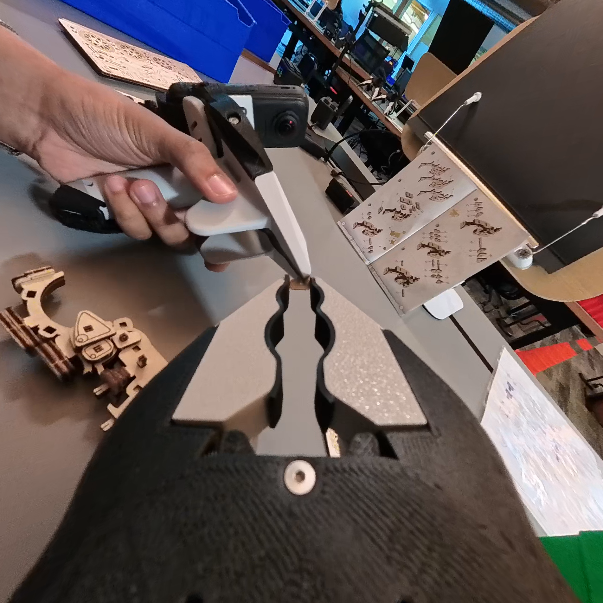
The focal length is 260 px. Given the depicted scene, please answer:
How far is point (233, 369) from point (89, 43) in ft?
1.455

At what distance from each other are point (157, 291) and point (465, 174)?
377mm

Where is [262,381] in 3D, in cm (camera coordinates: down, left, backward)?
(2.3, 1.1, -7.4)

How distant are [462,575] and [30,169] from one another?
29.4 centimetres

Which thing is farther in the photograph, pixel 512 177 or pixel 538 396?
pixel 538 396

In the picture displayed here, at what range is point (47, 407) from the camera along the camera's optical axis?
0.402 feet

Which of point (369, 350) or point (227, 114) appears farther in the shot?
point (227, 114)

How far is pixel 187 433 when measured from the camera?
61mm

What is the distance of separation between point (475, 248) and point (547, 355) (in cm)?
298.2

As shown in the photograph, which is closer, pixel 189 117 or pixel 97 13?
pixel 189 117

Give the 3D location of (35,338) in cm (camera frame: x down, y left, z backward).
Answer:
(1.7, 12.4, -11.9)

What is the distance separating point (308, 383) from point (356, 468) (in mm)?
163

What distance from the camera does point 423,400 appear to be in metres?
0.069

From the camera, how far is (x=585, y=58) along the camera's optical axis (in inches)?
11.96

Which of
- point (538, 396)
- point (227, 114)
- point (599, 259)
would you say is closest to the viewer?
point (227, 114)

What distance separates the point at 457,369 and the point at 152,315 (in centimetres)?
37.6

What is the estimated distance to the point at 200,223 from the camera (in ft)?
0.475

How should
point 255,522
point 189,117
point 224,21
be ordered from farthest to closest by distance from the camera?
point 224,21 → point 189,117 → point 255,522

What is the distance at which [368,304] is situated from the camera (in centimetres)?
32.5

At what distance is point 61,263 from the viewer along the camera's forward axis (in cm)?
16.0

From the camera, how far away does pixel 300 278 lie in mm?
154

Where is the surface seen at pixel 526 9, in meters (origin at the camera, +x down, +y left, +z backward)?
(-5.457, -4.207, -4.753)

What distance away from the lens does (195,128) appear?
17.8 cm
